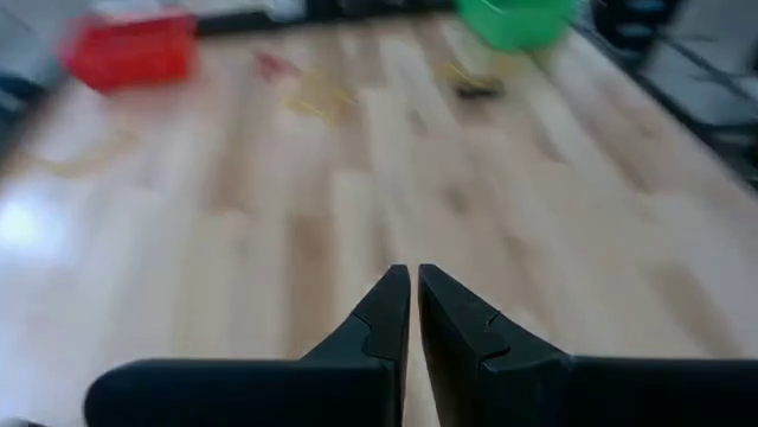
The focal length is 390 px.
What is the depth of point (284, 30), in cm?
60.0
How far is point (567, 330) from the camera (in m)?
0.258
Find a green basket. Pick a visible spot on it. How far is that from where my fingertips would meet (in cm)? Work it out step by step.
Where the fingertips would meet: at (417, 284), depth ~ 11.0 cm
Green basket: at (516, 24), depth ~ 47.8 cm
Ahead = object depth - fingertip depth = 47.8 - 11.0 = 36.8 cm
Right of the fingertips ~ 16.0 cm
Down from the fingertips ~ -26.0 cm
Distance = sqrt(ahead**2 + right**2 + down**2) = sqrt(36.8**2 + 16.0**2 + (-26.0)**2) = 47.8 cm
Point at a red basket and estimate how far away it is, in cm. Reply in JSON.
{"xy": [122, 53], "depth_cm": 46.8}
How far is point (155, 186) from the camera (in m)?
0.377
